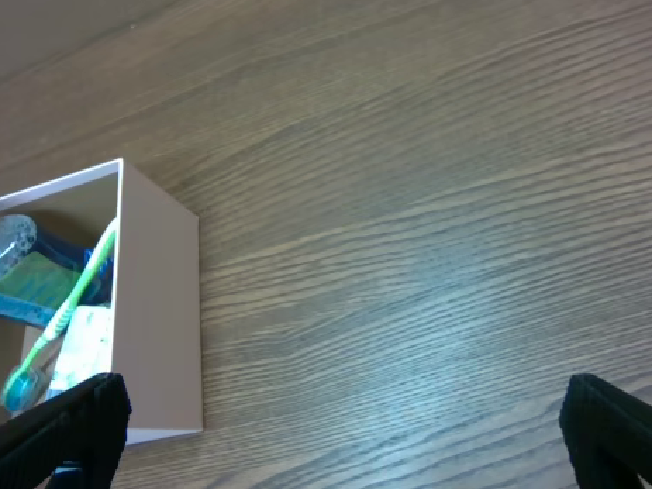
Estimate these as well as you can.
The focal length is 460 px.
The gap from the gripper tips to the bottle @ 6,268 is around three hundred thirty-five millimetres.
